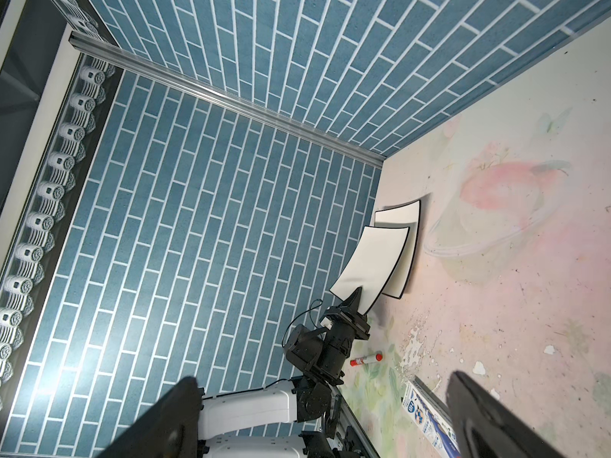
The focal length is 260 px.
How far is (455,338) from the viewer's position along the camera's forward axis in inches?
16.16

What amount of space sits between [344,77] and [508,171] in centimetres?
39.8

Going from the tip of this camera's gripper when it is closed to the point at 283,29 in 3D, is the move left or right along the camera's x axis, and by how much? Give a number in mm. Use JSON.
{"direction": "left", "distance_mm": 46}

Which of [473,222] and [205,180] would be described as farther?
[205,180]

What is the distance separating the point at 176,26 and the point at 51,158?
471 mm

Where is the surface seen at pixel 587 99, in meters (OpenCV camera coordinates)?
(0.363, -0.158, 0.319)

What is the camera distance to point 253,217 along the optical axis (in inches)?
32.87

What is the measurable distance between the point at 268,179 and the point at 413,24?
1.768 ft

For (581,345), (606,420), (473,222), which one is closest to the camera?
(606,420)

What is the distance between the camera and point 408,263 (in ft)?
1.895

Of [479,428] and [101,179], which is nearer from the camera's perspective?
[479,428]

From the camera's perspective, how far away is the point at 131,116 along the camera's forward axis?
2.575ft

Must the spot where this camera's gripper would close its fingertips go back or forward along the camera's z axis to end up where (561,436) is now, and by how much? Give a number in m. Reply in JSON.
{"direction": "forward", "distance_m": 0.158}

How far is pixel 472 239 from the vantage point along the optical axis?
43.3 centimetres

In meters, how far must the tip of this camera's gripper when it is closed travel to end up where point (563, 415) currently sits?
0.344

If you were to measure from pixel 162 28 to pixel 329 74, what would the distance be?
40.7 cm

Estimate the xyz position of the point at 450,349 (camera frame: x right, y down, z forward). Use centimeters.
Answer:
(24.5, 19.1, 41.5)

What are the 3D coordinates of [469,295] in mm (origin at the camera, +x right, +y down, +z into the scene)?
(271, 103, 408)

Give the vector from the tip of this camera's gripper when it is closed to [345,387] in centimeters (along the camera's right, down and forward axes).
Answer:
(11.3, 37.5, 63.1)

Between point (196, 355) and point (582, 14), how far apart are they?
1045 mm

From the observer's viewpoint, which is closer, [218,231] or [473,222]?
[473,222]

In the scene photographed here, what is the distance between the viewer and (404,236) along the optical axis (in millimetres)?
603

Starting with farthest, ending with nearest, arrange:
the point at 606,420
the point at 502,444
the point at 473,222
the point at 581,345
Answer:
the point at 473,222, the point at 581,345, the point at 606,420, the point at 502,444

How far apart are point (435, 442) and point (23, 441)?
3.255 ft

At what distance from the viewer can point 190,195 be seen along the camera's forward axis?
0.800m

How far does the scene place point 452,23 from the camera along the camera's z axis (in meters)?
0.423

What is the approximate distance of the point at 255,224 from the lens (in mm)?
834
